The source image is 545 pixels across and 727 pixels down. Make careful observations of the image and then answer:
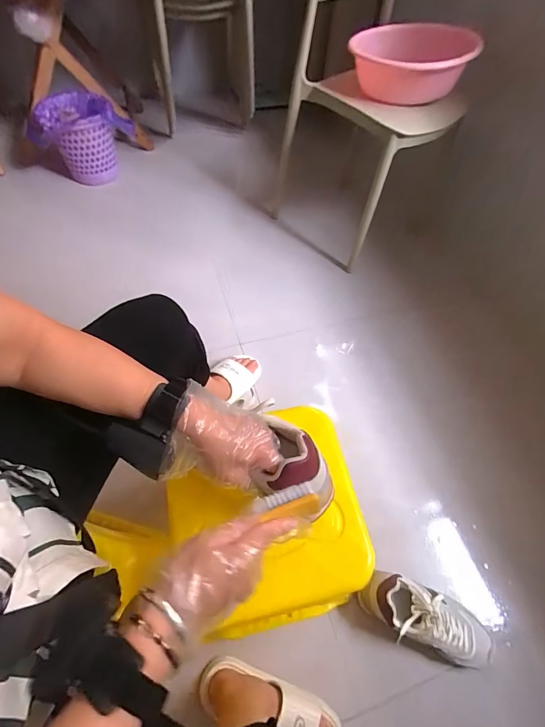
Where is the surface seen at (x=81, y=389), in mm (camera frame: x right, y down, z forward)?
(-183, 25, 341)

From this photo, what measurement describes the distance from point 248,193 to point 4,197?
934 mm

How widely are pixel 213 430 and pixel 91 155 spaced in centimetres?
125.9

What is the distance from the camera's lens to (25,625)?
0.261 m

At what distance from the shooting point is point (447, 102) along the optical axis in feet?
2.969

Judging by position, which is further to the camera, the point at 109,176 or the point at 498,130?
the point at 109,176

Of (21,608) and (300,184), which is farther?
(300,184)

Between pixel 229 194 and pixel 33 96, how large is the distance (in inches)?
26.58

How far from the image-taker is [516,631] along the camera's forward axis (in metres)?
0.671

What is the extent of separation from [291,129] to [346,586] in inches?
47.06

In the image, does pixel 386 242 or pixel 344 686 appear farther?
pixel 386 242

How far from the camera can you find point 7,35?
3.436 feet

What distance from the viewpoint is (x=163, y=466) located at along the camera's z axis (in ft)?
1.141

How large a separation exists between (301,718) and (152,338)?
630 millimetres

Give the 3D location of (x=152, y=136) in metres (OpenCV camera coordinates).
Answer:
(-0.490, -0.925, 1.447)

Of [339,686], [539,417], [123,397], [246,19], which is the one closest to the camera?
[123,397]

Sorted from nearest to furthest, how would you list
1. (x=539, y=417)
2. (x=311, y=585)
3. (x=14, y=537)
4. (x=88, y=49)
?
(x=14, y=537) → (x=311, y=585) → (x=539, y=417) → (x=88, y=49)

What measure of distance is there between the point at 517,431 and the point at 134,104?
1.855 meters

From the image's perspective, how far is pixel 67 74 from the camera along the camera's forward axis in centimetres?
113.4

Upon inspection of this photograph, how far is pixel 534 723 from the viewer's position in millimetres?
577

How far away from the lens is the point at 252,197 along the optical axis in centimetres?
132.3

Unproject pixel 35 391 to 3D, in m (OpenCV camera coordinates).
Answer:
(-0.225, 0.027, 0.337)

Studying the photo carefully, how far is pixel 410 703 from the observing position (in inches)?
24.12
